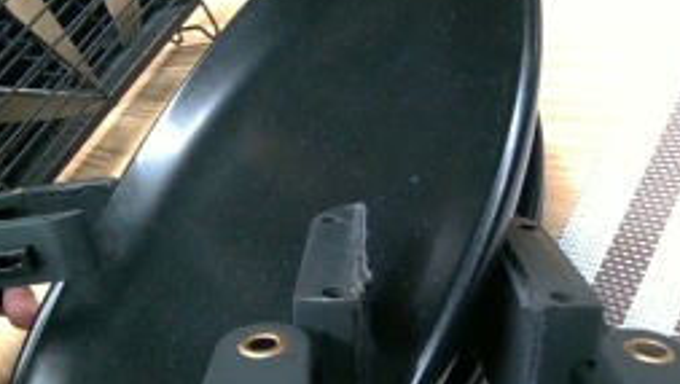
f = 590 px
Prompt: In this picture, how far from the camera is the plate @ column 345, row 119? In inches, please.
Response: 7.3 in

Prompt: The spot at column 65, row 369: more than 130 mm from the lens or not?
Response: yep

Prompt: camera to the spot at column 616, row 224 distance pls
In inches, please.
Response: 6.0 in

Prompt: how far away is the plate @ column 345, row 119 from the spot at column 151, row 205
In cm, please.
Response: 10.2 cm

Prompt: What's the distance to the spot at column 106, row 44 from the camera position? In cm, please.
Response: 43.5 cm

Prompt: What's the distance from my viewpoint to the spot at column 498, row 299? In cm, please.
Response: 8.4 cm

